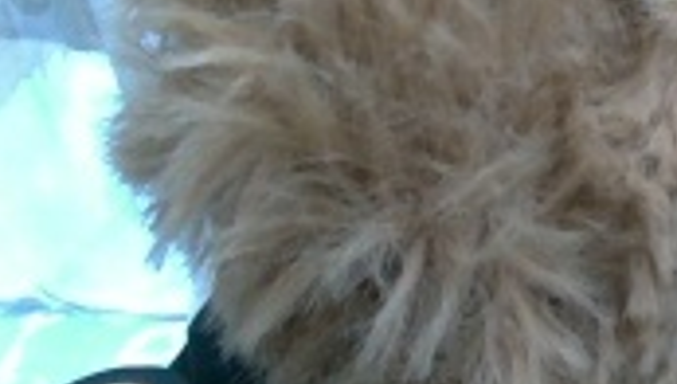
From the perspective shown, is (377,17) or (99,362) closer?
(377,17)

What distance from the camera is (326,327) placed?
0.07 m

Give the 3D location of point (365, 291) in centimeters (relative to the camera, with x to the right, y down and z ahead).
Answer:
(0.2, 0.8, 6.9)

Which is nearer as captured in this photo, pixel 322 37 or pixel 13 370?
pixel 322 37

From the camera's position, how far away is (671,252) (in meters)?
0.06

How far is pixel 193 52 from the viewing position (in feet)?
0.23

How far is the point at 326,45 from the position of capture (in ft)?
0.22

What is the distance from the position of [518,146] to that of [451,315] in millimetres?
14

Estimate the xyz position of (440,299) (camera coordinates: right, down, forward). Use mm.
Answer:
(8, 8, 66)

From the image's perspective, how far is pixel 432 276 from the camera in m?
0.07

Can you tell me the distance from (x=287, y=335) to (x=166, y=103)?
20 mm

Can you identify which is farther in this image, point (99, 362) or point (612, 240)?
point (99, 362)

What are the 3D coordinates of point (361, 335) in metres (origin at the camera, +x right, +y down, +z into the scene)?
(0.002, 0.011, 0.069)

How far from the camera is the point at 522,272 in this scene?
6.4 centimetres

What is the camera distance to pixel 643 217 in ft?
0.20

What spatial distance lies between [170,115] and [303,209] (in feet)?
0.04

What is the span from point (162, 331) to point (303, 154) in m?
0.32

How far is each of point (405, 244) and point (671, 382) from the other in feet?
0.08

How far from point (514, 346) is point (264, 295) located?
20mm

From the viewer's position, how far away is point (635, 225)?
0.06 meters

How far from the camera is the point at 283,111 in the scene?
6.7 centimetres
